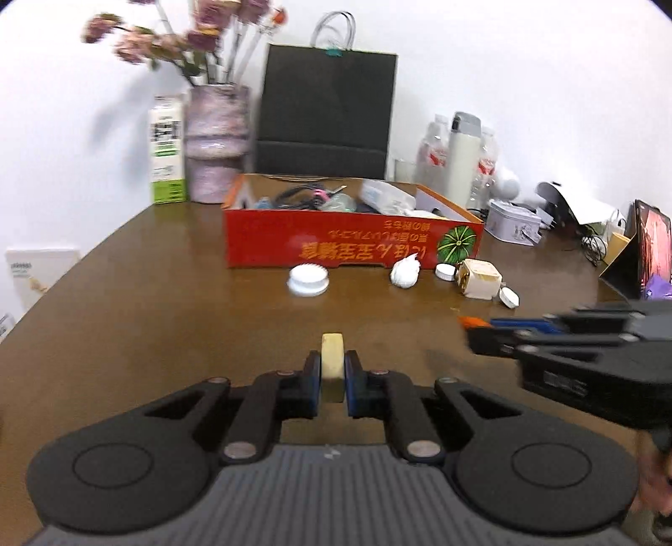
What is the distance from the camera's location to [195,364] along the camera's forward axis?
218mm

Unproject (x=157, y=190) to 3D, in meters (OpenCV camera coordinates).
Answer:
(-0.364, -0.187, 0.555)

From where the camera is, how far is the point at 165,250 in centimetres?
38.3

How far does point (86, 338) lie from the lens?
0.218m

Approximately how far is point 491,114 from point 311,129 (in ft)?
1.502

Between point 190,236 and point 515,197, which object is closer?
point 190,236

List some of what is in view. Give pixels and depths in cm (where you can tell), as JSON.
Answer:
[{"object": "vase", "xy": [216, 143], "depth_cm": 51.3}, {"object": "cream eraser block", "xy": [333, 366]}, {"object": "white ribbed lid", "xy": [308, 280], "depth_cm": 31.3}, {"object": "red cardboard box", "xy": [349, 246], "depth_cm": 35.9}, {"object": "cream cube", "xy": [481, 279], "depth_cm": 32.9}, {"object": "crumpled white tissue", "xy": [404, 273], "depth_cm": 34.2}]

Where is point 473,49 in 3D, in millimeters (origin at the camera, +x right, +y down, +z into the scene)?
(331, -550, 543)

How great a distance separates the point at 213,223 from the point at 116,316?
0.866 ft

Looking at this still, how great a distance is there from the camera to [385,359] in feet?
0.800

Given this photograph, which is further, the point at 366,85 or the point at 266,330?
the point at 366,85

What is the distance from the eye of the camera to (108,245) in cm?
38.5

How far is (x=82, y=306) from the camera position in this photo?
25.4 centimetres

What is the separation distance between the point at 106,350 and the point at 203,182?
43.4 centimetres

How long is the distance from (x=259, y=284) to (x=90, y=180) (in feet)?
2.222

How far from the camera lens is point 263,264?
355 mm

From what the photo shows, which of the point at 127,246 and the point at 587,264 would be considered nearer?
the point at 127,246

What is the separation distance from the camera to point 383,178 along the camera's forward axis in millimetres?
585
